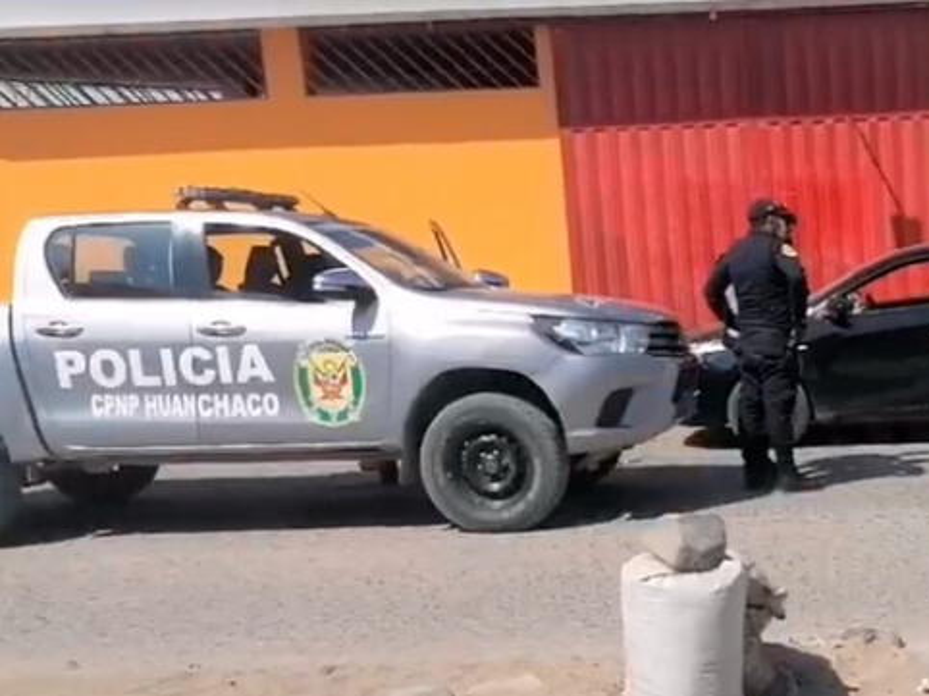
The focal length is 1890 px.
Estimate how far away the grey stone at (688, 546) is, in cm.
593.0
